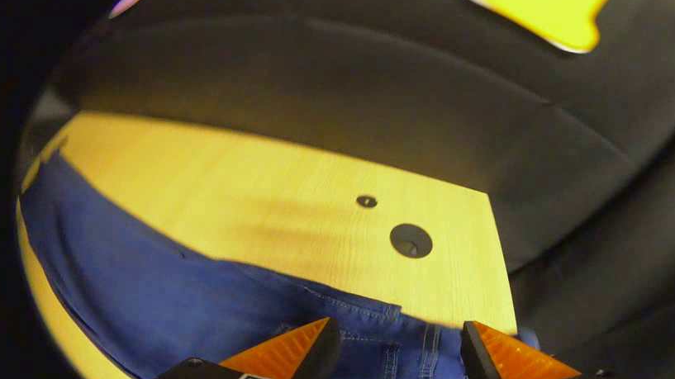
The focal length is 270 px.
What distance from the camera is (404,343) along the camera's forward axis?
189 millimetres

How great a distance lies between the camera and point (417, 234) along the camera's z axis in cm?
31.3

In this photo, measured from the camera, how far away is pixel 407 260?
0.279m

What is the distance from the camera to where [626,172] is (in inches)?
9.44

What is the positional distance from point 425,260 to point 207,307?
0.787 feet

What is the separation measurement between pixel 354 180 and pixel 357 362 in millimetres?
272

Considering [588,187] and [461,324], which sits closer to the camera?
[461,324]

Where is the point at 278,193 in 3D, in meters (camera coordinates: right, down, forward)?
(-0.078, 0.005, 0.337)

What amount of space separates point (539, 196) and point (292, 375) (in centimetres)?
47.1

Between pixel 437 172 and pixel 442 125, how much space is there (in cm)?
10.5

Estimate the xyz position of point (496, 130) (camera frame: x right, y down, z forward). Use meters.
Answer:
(0.204, -0.096, 0.294)

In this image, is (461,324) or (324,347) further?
(461,324)

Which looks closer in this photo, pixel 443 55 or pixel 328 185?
pixel 443 55

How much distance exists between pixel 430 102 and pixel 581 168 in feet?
0.913

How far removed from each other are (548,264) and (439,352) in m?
0.424

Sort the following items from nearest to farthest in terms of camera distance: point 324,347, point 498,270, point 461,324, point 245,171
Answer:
point 324,347
point 461,324
point 498,270
point 245,171

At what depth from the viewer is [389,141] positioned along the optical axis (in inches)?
14.40

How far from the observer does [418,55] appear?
0.802 feet

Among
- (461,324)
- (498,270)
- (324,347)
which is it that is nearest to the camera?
(324,347)

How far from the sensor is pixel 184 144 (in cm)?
39.6

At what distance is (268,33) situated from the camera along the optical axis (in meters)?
0.255

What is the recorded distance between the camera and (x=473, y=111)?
0.284 metres

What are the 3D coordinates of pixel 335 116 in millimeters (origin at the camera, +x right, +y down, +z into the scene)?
(-6, -113, 347)
